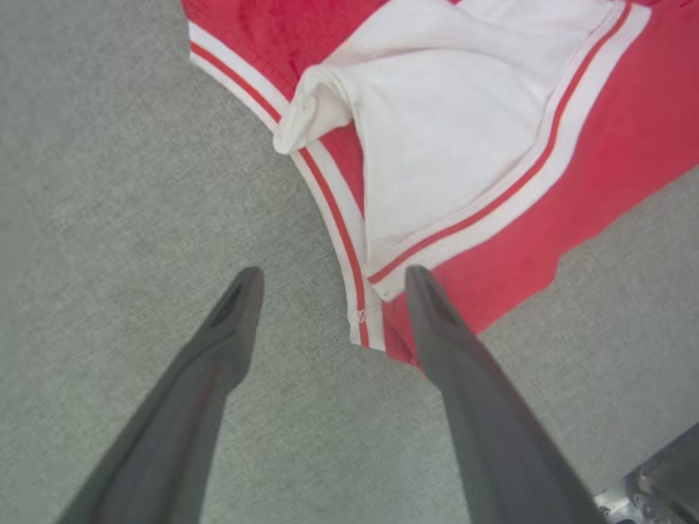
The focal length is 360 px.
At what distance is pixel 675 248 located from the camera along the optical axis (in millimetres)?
179

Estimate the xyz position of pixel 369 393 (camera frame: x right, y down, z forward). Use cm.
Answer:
(1.0, 6.5, 17.7)

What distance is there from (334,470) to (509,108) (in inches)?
7.47

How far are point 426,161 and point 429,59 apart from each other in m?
0.04

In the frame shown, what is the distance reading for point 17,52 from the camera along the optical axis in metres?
0.17

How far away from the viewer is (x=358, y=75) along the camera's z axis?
0.457ft

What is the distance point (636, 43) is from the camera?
155mm

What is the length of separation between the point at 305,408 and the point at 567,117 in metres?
0.18

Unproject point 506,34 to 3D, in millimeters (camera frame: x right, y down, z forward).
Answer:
(69, -99, 150)

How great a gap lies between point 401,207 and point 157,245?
11.6 centimetres

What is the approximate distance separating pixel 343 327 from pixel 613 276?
13.9cm

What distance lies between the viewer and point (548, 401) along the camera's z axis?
0.610ft

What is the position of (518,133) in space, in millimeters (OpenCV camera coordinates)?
(74, -56, 155)

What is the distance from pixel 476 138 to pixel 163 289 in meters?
0.16

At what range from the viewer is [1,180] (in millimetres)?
168

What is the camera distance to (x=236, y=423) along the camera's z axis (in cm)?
17.6

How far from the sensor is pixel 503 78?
15.0 centimetres

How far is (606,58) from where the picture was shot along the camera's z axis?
15.4 cm
